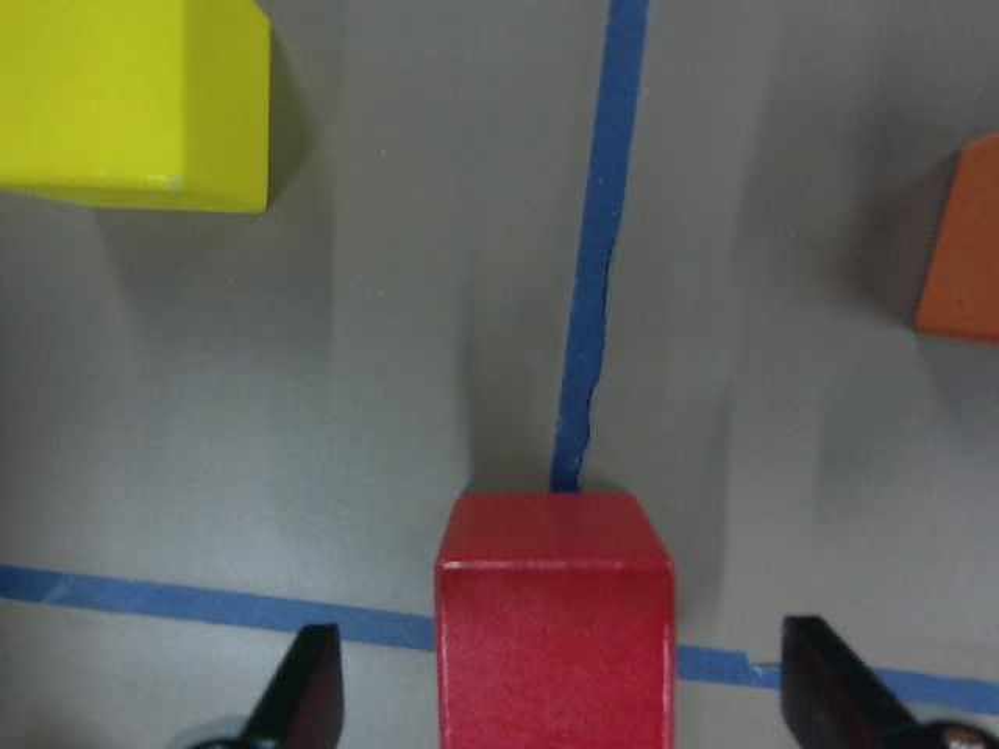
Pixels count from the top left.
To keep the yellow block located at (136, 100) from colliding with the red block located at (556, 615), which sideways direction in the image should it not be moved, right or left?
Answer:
right
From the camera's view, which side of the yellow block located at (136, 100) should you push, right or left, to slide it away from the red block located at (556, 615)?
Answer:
right
